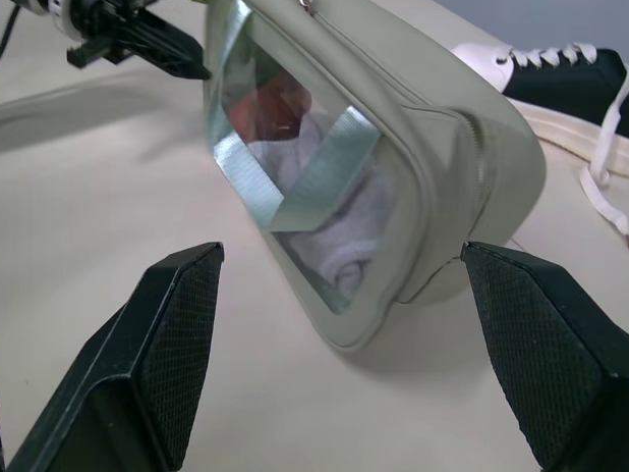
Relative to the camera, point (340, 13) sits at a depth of 24 centimetres.
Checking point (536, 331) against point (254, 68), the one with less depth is point (536, 331).
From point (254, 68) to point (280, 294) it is 16 centimetres.
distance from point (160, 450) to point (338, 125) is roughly 16 centimetres
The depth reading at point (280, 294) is 29 centimetres.
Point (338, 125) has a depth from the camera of 19 centimetres.
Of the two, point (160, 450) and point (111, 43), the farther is point (111, 43).
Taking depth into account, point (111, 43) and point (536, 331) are 35 centimetres apart.
